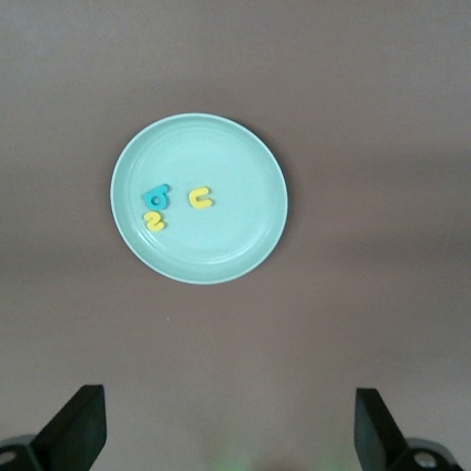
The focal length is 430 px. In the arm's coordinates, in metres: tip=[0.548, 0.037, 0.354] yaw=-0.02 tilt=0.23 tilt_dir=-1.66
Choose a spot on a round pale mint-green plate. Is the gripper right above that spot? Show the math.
Round pale mint-green plate: pixel (214, 243)
Going straight down, the gripper lands at: (254, 191)
Offset right in the image: about -0.050 m
Offset up in the image: about -0.065 m
Image right, in the arm's axes = (cos(yaw), sin(yaw)) = (cos(-0.02), sin(-0.02)) = (1.000, -0.020)
Image up, in the arm's axes = (-sin(yaw), cos(yaw)) = (0.020, 1.000)
Move = offset right * image right + offset up * image up = -0.050 * (1.000, -0.020) + (-0.065) * (0.020, 1.000) = (-0.051, -0.064) m
Target = tip + move = (0.548, 0.037) + (-0.051, -0.064) = (0.497, -0.027) m
Distance to move = sqrt((-0.051)^2 + (-0.064)^2) = 0.082 m
Lined up (within 0.02 m)? 0.082 >= 0.02, so no
